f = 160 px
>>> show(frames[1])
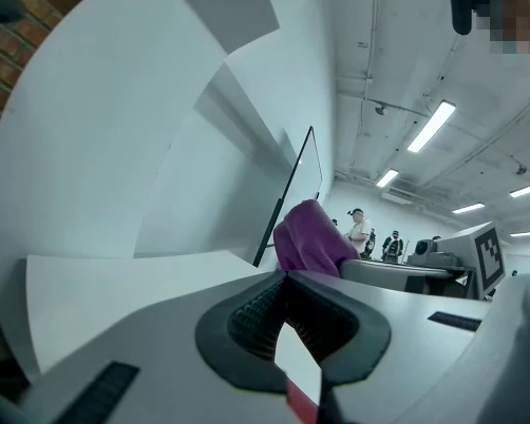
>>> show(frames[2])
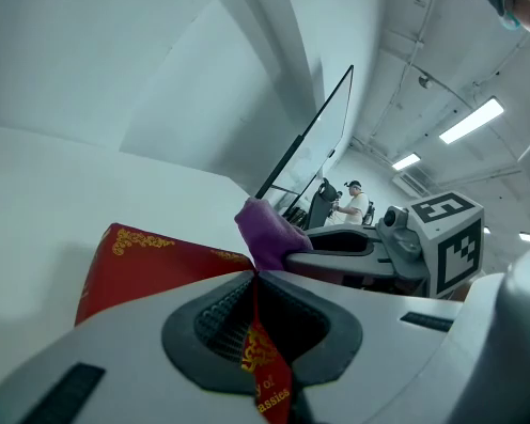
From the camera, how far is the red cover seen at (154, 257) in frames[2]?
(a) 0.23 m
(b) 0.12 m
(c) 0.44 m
b
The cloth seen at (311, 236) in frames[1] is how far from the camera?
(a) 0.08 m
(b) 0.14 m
b
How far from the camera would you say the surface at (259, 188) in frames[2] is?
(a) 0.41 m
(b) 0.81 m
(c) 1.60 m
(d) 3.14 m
c
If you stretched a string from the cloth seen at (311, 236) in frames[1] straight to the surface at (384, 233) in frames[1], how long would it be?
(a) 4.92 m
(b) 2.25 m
a
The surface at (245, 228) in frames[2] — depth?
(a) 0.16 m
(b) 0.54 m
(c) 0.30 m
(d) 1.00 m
a
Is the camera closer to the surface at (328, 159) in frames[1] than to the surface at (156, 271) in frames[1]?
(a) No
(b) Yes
a
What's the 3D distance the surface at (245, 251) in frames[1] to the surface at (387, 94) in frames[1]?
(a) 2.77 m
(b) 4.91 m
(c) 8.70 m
a
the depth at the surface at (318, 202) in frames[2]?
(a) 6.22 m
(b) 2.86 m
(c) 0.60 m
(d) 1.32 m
d
